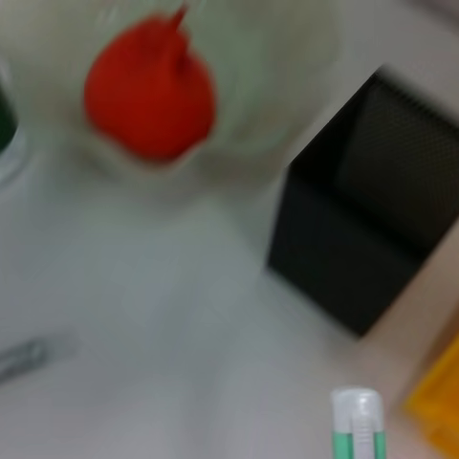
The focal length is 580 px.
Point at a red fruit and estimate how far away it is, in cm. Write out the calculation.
Position in the image: (150, 95)
Opposite edges: (125, 32), (172, 159)
Apparent size = sqrt((172 - 125)^2 + (159 - 32)^2) = 135 px
Physical size: about 8.4 cm
Distance from the camera = focal length * physical size / apparent size = 580 * 8.4 / 135 = 36.1 cm
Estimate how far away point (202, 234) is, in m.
0.377
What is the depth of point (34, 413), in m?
0.328
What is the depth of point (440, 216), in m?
0.294
